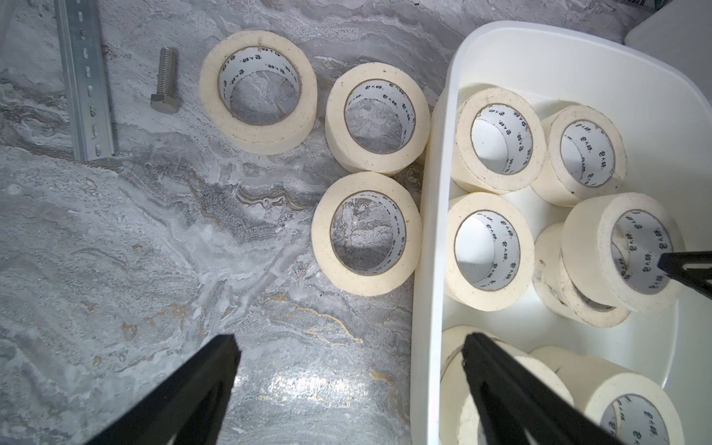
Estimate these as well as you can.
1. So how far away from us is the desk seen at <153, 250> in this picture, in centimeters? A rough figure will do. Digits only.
25
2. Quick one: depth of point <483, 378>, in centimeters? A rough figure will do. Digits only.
9
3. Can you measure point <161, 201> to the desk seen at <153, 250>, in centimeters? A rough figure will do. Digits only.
5
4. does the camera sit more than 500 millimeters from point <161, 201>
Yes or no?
No
